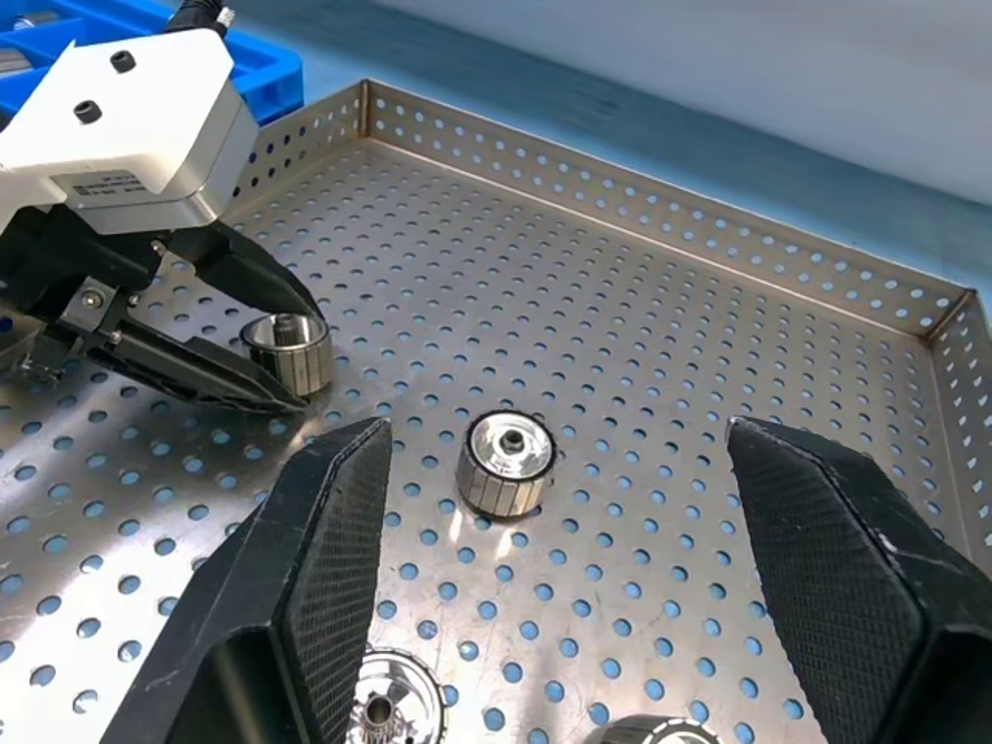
**Question:** Planning a pinch grasp: is the metal roller near (x=507, y=450) narrower than the 0.53 inches finger gap?
**Answer:** no

